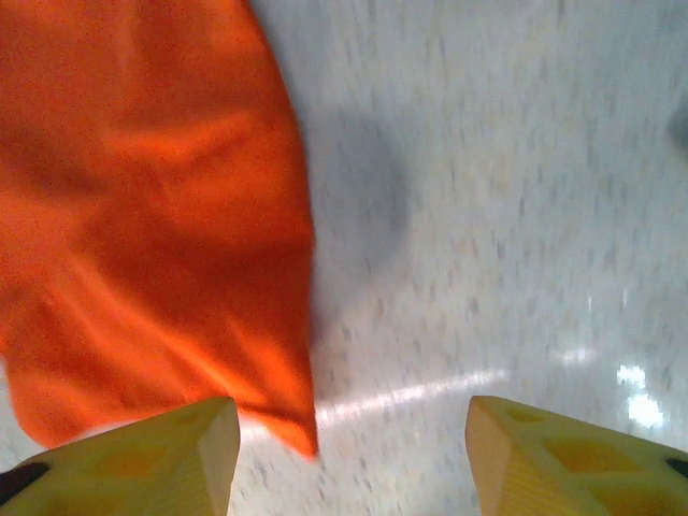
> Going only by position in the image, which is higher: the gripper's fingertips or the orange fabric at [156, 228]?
The orange fabric at [156, 228].
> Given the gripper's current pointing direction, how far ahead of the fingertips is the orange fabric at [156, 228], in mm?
About 94 millimetres.
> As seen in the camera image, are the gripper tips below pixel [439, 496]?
No.
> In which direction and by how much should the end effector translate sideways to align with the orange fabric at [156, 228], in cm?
8.0 centimetres to the left.
